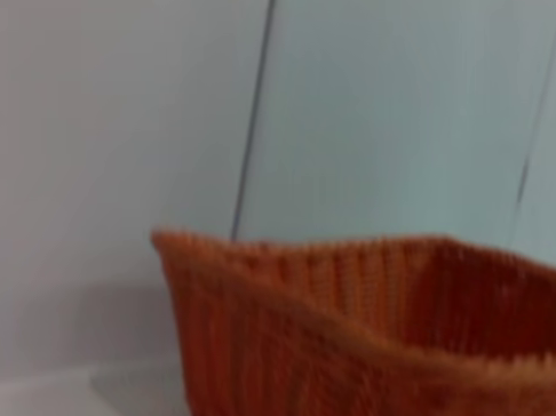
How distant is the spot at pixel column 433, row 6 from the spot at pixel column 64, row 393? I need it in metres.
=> 0.421
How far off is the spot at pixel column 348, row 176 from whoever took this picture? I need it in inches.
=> 23.1
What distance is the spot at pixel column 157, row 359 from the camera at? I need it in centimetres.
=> 51.8
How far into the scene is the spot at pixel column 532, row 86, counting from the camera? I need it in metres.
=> 0.717
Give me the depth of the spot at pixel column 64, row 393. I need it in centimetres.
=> 44.8
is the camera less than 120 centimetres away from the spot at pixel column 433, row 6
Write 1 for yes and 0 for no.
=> 1
